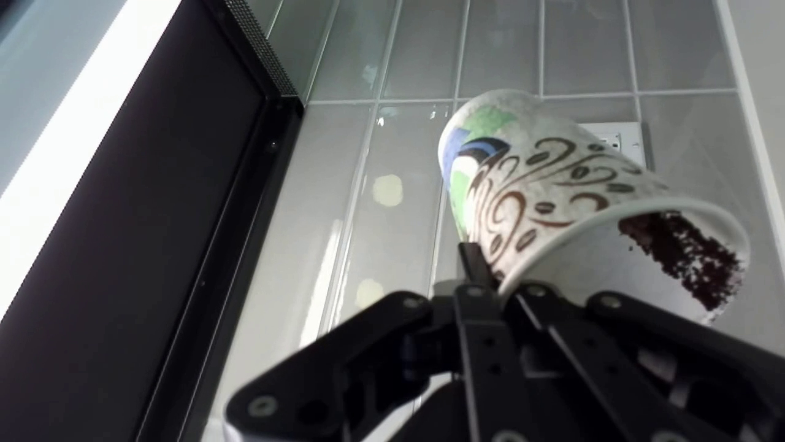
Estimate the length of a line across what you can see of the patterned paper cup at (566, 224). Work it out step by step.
Physical size ≈ 12.2 cm
Edges: (438, 149), (718, 314)
Size in pixels = √((718 − 438)² + (314 − 149)²) = 325 px
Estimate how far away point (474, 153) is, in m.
0.172
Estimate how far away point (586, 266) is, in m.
0.167
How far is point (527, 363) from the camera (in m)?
0.111
